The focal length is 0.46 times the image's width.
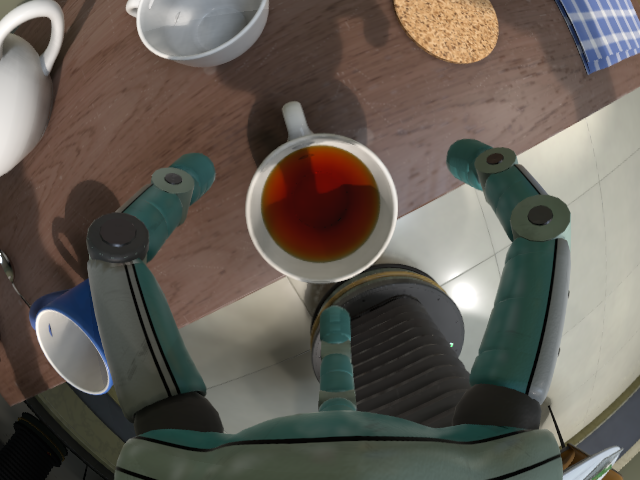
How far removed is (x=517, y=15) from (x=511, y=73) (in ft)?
0.23

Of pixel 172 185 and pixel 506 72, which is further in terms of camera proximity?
pixel 506 72

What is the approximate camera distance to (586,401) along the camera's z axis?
5.134 ft

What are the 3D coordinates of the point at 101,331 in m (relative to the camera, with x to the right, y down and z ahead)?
(-0.048, 0.020, 0.051)

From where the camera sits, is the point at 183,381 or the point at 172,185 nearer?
the point at 183,381

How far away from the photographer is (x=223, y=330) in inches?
45.74

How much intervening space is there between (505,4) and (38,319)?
0.48m

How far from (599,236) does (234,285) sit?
184.1cm

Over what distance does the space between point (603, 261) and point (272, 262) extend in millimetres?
1961

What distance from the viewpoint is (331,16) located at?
0.608ft

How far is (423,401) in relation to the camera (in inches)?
19.13

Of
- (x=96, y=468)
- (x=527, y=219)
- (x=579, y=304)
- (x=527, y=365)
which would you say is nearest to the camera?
(x=527, y=365)

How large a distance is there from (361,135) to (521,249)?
17.4 centimetres

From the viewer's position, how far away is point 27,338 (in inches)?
10.21

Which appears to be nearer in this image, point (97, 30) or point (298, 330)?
point (97, 30)

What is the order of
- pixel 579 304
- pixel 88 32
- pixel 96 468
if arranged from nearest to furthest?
pixel 88 32
pixel 96 468
pixel 579 304

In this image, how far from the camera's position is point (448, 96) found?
206mm

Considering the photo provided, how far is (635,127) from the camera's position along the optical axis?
0.95m

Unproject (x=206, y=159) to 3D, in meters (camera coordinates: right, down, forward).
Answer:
(-0.046, -0.033, 0.111)

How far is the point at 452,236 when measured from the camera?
42.69 inches

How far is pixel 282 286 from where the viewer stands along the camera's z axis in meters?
1.11

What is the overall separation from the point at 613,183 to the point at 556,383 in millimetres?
1353

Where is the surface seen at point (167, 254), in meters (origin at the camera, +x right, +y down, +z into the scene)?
(-0.132, 0.013, 0.233)
